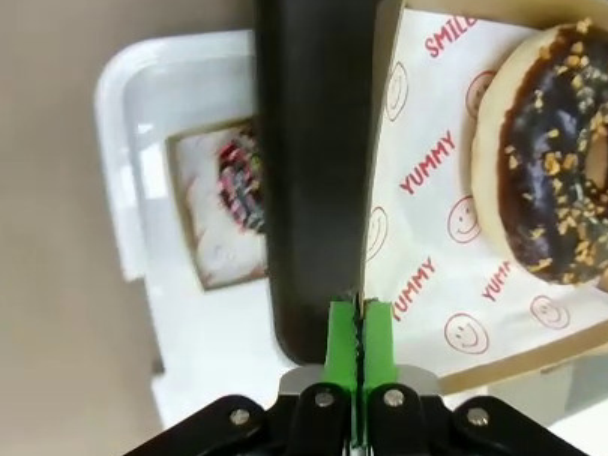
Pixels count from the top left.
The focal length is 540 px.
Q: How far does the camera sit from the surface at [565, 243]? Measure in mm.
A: I'd estimate 160 millimetres.
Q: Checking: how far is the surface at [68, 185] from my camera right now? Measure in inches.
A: The camera is 16.1 inches from the surface at [68, 185].
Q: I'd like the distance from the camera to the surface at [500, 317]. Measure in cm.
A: Roughly 18.5 centimetres.
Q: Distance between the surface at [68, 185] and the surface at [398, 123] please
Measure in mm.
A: The distance is about 333 millimetres.
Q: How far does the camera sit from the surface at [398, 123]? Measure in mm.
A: I'd estimate 158 millimetres.
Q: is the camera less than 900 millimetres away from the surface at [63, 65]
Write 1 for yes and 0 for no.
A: 1
